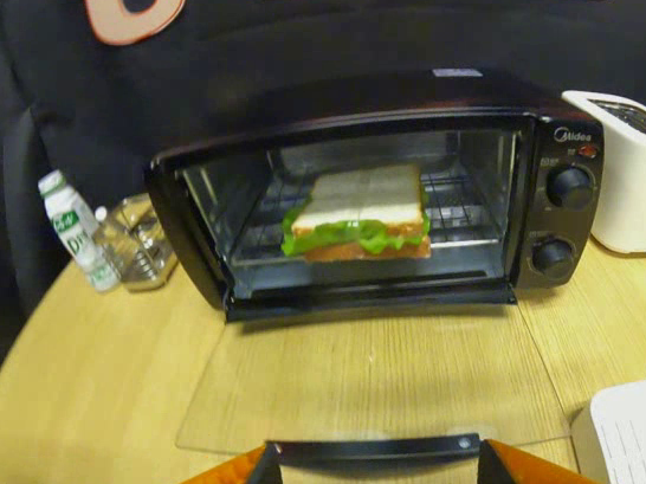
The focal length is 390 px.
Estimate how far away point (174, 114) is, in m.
0.625
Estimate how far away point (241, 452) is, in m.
0.245
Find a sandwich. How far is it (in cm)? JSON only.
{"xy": [360, 213], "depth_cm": 27.3}
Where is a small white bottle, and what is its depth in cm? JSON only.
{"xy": [78, 231], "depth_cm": 35.0}
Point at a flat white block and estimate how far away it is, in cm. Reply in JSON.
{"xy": [638, 440], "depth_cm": 17.4}
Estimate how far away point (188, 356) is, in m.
0.320
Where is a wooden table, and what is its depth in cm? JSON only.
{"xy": [101, 372], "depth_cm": 31.6}
